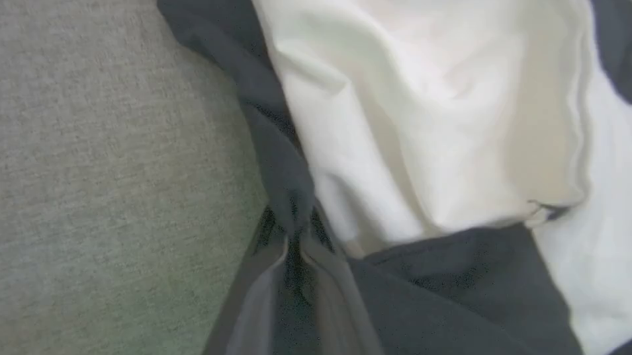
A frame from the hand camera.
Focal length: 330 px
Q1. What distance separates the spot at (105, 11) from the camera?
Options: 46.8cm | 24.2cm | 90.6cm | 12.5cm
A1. 12.5cm

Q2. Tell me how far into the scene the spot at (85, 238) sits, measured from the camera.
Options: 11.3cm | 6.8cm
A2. 11.3cm

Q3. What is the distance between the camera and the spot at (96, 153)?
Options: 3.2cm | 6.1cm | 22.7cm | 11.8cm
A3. 11.8cm

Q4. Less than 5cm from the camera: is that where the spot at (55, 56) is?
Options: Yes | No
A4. No

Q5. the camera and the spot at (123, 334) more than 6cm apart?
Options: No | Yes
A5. Yes

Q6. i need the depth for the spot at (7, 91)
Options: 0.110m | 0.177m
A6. 0.110m

